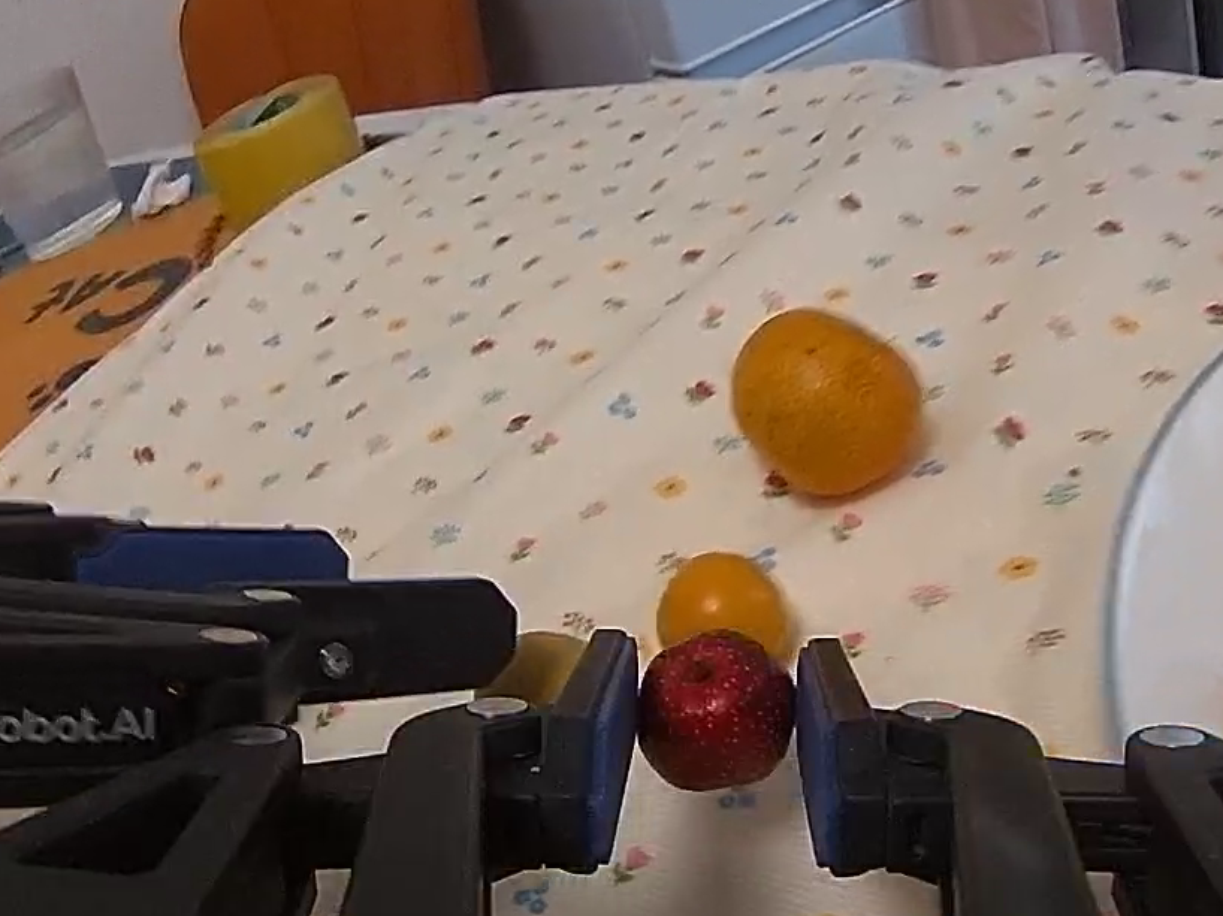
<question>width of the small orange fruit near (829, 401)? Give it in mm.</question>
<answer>Around 44 mm</answer>
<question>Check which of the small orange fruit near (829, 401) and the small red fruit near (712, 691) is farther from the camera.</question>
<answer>The small orange fruit</answer>
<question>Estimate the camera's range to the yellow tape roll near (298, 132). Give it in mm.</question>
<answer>Around 491 mm</answer>
